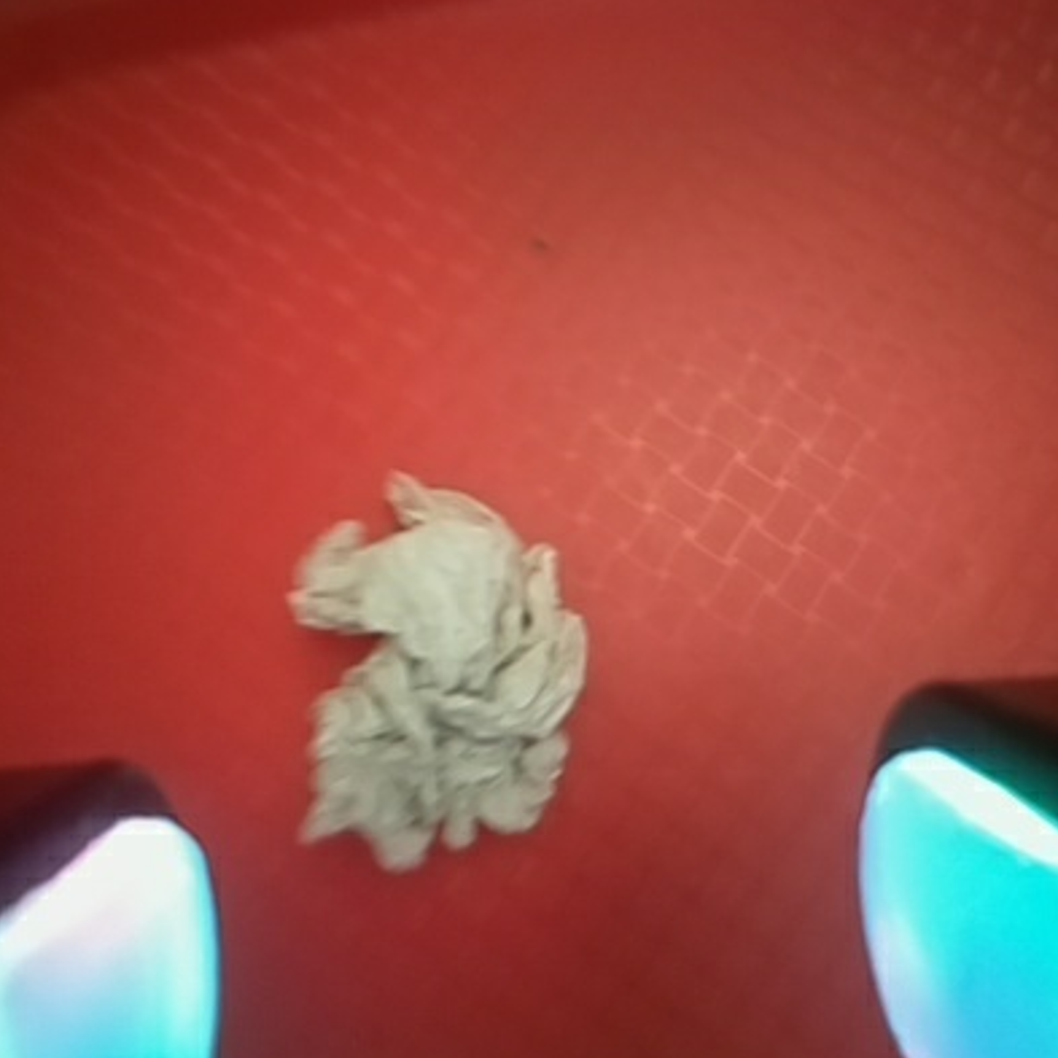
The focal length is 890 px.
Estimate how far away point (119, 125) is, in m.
0.177
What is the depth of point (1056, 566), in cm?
15.6
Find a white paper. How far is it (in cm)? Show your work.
Location: (442, 666)
Opposite edges: (431, 489), (451, 849)
Apparent size = √((451 - 431)² + (849 - 489)²) = 361 px
Actual size ≈ 5.9 cm
Depth = focal length · actual size / apparent size = 890 · 5.9 / 361 = 14.5 cm
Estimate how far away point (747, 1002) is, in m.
0.146
